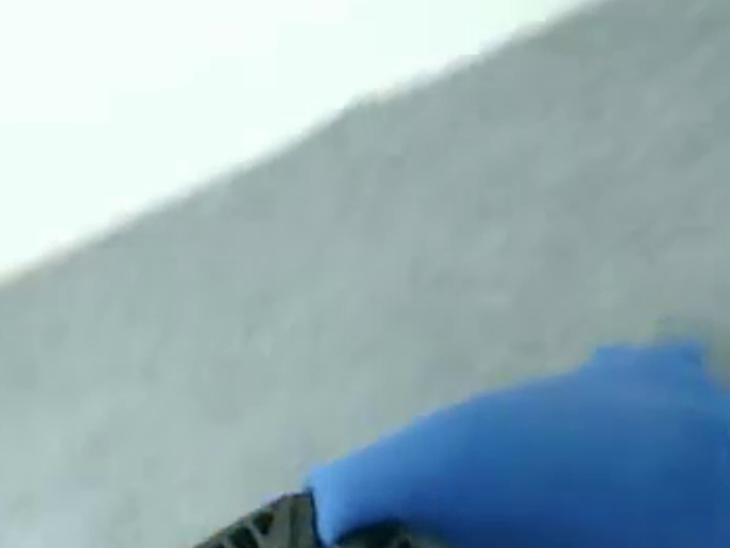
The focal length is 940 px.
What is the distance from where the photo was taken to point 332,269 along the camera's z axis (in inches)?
18.40

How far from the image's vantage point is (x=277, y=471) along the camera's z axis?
0.42 metres

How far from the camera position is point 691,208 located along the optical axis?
399 mm

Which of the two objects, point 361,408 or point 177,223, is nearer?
point 361,408

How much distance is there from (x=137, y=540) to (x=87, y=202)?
0.22 metres

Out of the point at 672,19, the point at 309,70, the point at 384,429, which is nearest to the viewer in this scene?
the point at 384,429

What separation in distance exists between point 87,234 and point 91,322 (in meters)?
0.07

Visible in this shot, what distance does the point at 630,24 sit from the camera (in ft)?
1.52

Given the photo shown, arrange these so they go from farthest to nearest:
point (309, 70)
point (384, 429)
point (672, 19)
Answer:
point (309, 70)
point (672, 19)
point (384, 429)

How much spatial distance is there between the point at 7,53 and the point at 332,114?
16.6cm

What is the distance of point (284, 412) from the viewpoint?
0.43 m

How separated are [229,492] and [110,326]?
138 mm

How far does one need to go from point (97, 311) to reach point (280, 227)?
11.6 cm

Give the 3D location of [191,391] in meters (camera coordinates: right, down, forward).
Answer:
(-0.086, 0.058, 0.466)

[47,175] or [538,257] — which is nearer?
[538,257]

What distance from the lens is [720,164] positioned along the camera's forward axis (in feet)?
1.32

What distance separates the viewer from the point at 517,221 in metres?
0.43

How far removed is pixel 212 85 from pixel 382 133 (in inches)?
3.71

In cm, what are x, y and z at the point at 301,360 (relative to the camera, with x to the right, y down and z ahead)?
(-3.0, 4.1, 44.6)

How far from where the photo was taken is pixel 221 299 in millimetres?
490

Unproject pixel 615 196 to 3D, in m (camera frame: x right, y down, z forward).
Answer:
(0.110, -0.034, 0.417)

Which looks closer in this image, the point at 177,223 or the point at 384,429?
the point at 384,429

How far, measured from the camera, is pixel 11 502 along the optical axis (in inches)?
18.87
